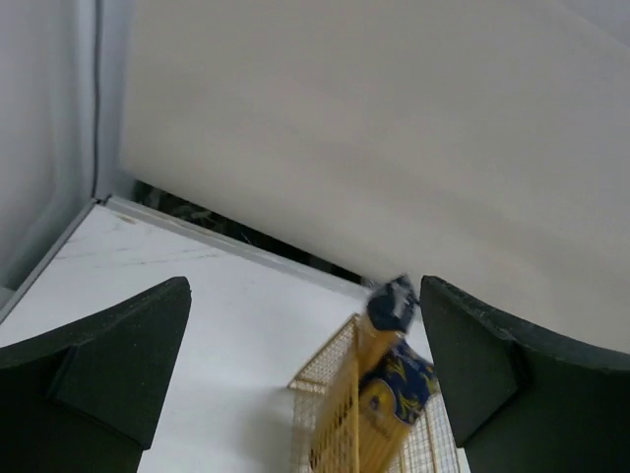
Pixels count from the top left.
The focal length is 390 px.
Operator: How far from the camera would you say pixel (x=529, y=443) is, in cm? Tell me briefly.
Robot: Looking through the camera, pixel (x=529, y=443) is about 7.5 centimeters away.
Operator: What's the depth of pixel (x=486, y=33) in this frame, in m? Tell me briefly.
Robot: Relative to the camera, pixel (x=486, y=33) sits at a depth of 0.481 meters.
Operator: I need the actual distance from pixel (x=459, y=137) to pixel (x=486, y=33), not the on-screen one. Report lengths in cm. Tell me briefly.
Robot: In the real scene, pixel (x=459, y=137) and pixel (x=486, y=33) are separated by 14.6 centimeters, point to point.
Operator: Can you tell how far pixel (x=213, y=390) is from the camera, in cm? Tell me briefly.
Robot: In camera coordinates, pixel (x=213, y=390) has a depth of 55.2 centimeters.
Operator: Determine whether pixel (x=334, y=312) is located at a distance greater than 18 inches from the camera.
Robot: yep
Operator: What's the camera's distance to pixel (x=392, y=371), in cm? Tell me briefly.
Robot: The estimated depth of pixel (x=392, y=371) from the camera is 40.6 centimeters.
